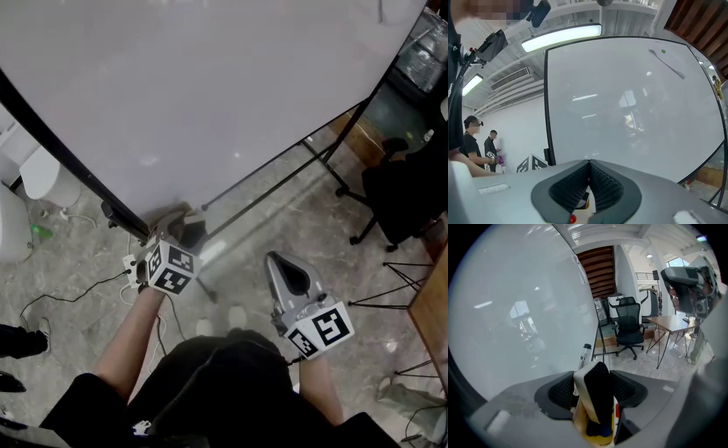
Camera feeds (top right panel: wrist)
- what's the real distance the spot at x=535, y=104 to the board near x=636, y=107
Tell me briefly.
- Best guess: 260.8 cm.
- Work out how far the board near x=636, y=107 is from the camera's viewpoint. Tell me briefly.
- I'd say 36.2 cm.
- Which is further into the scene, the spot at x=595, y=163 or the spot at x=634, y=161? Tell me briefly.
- It would be the spot at x=634, y=161.
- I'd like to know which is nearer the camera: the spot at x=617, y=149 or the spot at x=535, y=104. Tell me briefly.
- Pretty sure it's the spot at x=617, y=149.
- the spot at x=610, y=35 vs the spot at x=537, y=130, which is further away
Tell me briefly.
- Probably the spot at x=537, y=130.
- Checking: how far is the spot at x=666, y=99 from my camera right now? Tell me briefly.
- 36.0 cm.
